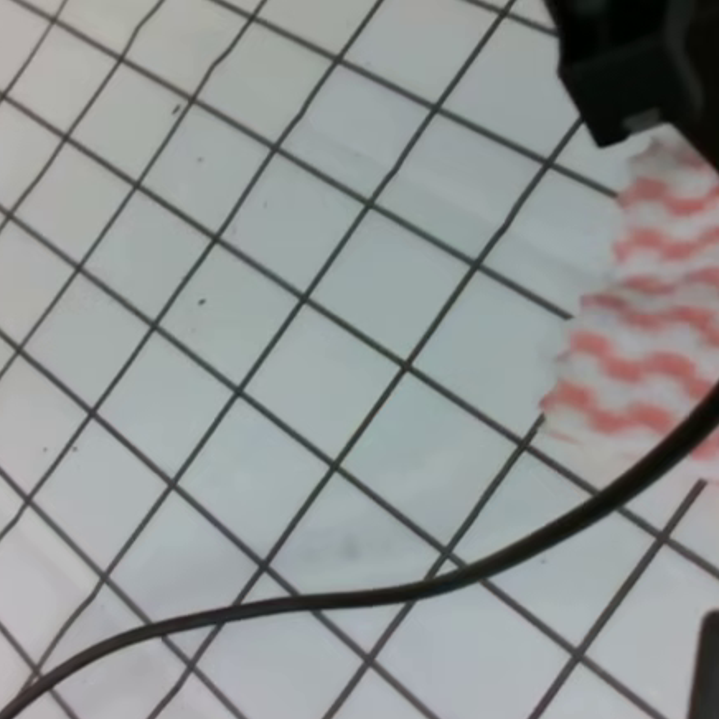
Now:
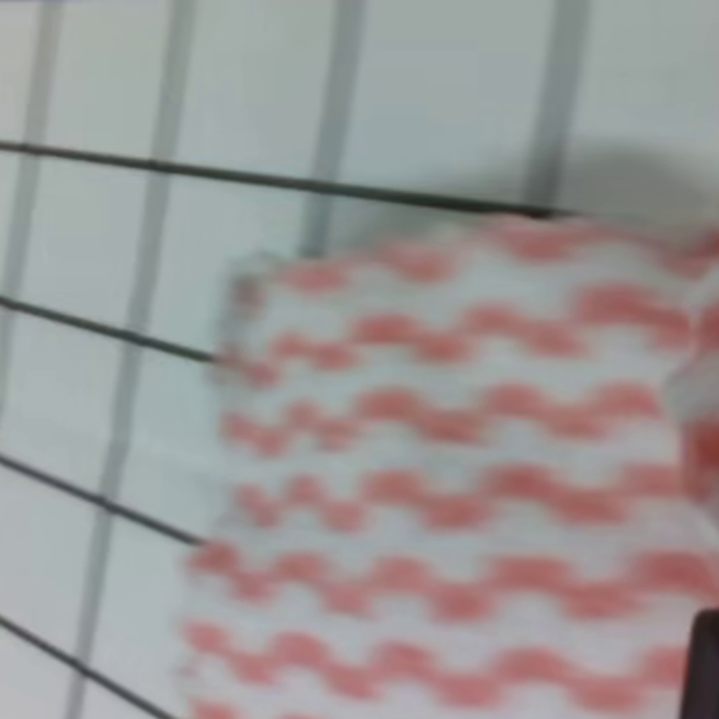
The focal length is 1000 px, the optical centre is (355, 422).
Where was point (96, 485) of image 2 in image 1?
[461, 249]
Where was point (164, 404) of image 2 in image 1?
[543, 210]
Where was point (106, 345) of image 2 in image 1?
[505, 157]
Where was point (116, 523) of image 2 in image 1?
[470, 279]
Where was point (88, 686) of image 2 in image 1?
[403, 382]
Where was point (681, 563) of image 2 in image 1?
out of view
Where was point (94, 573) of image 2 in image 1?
[437, 307]
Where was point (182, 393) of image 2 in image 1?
[563, 207]
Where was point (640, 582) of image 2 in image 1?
out of view
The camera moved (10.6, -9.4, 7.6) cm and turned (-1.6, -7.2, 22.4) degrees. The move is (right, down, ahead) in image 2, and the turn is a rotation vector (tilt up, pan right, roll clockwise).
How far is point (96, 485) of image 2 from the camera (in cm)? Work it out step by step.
In image 1: (461, 249)
Lens distortion: small
Without the rotation = (461, 249) rotated by (1.6, 7.2, -22.4) degrees = (506, 165)
Shift in x = 506 - 96 = 410 px
Pixels from centre = 506 - 355 = 151 px
Depth = (focal length * move right - pixels from centre * move ahead) / shift = (1000 * 10.6 - 151 * 7.6) / 410 = (10600 - 1147.6) / 410 = 9452.4 / 410 = 23.1 cm
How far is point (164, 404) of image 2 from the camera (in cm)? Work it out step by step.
In image 1: (543, 210)
Lens distortion: small
Without the rotation = (543, 210) rotated by (1.6, 7.2, -22.4) degrees = (570, 93)
Shift in x = 570 - 164 = 406 px
Pixels from centre = 570 - 355 = 215 px
Depth = (focal length * move right - pixels from centre * move ahead) / shift = (1000 * 10.6 - 215 * 7.6) / 406 = (10600 - 1634) / 406 = 8966 / 406 = 22.1 cm
